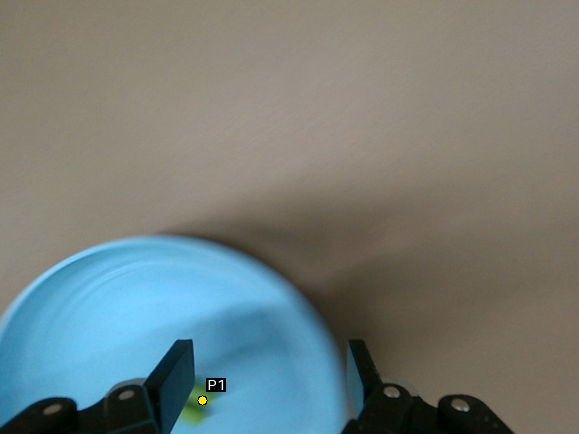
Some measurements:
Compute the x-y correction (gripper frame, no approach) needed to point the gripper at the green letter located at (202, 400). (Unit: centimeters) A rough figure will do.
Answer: Left: 4 centimeters, then down: 5 centimeters
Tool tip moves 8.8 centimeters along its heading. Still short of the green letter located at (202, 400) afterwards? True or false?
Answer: False
